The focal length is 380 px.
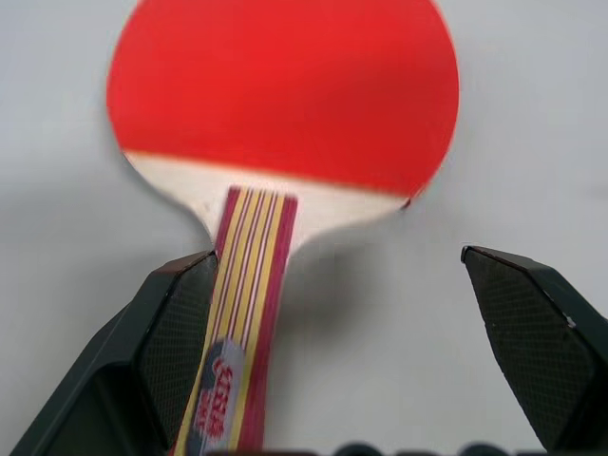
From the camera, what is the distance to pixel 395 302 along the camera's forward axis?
5.77 inches

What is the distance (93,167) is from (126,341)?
13.2 centimetres

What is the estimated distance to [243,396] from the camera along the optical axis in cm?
11.9

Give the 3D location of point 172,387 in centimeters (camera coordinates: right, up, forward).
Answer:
(-2.4, -3.0, 7.1)

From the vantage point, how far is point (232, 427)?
11.3cm

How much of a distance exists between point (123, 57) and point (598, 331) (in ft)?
0.632

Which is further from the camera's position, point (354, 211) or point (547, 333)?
point (354, 211)

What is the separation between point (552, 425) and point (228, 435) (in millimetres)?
84

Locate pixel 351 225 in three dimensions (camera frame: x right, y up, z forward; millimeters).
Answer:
(22, 1, 160)

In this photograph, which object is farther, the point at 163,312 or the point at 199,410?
the point at 199,410

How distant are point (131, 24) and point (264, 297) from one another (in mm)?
143

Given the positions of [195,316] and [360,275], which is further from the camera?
[360,275]

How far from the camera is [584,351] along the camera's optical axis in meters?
0.060

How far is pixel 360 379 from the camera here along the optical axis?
5.37 inches

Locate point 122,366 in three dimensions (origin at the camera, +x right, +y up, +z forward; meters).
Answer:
(-0.028, -0.022, 0.058)

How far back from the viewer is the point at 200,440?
0.103 meters

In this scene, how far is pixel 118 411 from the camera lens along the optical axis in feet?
0.199

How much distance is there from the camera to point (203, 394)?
4.52 inches

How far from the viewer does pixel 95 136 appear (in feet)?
0.568

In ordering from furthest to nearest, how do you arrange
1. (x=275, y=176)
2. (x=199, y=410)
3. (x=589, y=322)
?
1. (x=275, y=176)
2. (x=199, y=410)
3. (x=589, y=322)

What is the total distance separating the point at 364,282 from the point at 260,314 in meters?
0.045

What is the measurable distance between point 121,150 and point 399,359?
0.490ft

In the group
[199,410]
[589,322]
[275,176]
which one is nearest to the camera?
[589,322]
